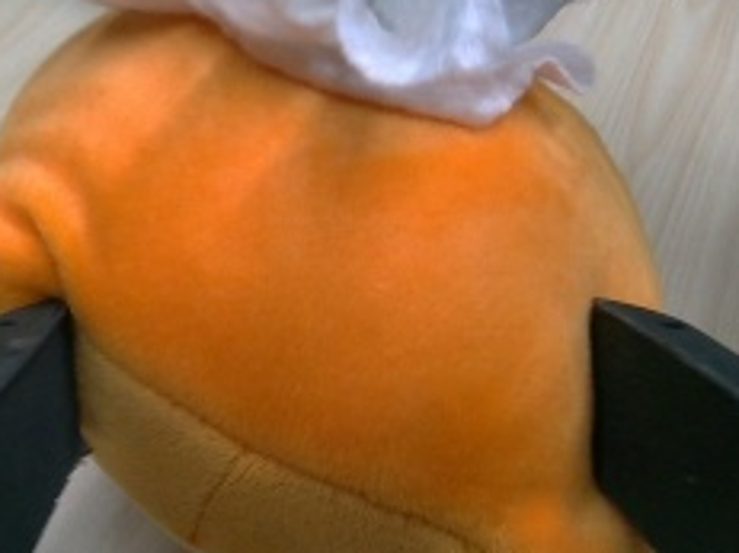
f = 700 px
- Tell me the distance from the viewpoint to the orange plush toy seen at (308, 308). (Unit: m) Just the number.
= 0.079
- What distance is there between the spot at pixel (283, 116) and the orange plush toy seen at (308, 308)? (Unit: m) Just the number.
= 0.024
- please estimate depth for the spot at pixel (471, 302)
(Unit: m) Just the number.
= 0.082
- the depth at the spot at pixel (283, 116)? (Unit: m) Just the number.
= 0.085
